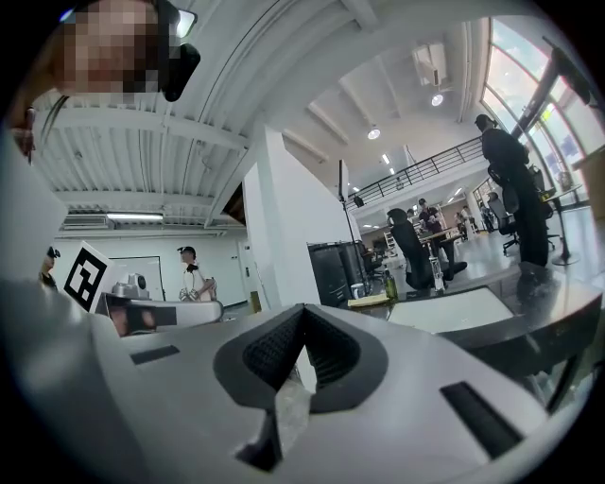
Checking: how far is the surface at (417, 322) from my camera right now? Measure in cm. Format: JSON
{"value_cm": 39.9}
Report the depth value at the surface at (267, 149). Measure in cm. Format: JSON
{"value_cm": 122.6}
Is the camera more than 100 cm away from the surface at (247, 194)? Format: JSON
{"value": true}
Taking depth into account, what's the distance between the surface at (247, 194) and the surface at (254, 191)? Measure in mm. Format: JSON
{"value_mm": 151}
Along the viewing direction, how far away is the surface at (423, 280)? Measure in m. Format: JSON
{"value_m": 1.068}
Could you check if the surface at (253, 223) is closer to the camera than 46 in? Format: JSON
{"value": false}
